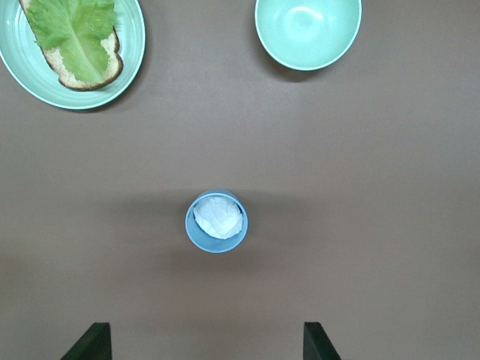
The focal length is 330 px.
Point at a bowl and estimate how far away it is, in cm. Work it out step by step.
Location: (305, 34)
Endpoints: (258, 35), (355, 35)
Size in pixels = 355 - 258 = 97 px
True size ≈ 12.3 cm
Distance = focal length × true size / size in pixels = 330 × 12.3 / 97 = 41.8 cm
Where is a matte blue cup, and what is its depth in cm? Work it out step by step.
Location: (213, 244)
Endpoints: (216, 189), (216, 252)
Size in pixels = 252 - 189 = 63 px
True size ≈ 8.3 cm
Distance = focal length × true size / size in pixels = 330 × 8.3 / 63 = 43.5 cm
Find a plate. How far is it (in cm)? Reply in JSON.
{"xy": [20, 54], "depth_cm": 44.4}
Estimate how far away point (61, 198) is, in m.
0.50
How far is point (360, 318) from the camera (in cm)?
56.1
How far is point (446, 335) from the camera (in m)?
0.57
